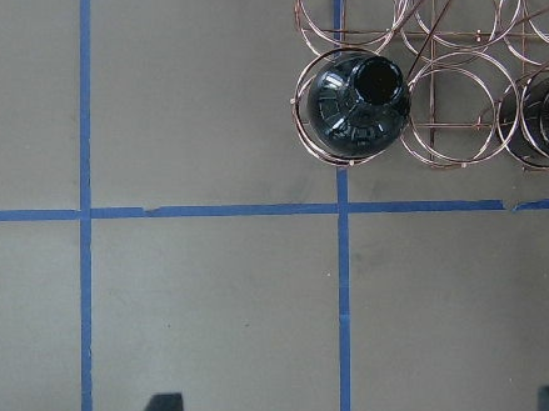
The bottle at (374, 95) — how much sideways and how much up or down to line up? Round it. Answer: Right by 1 inch, then up by 4 inches
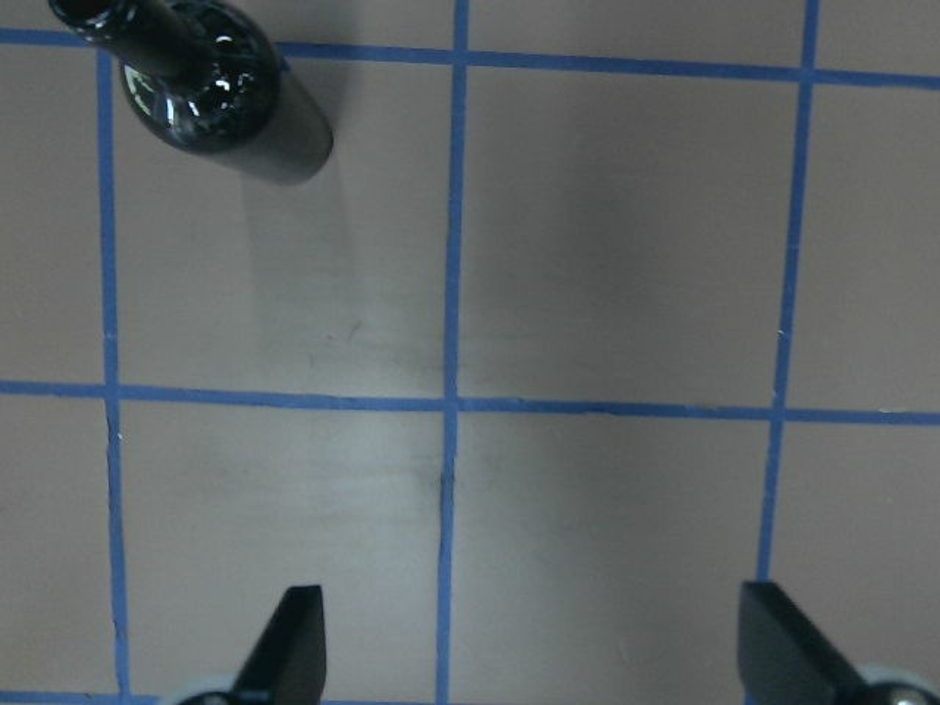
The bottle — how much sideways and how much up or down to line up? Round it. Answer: Left by 5 inches, then up by 6 inches
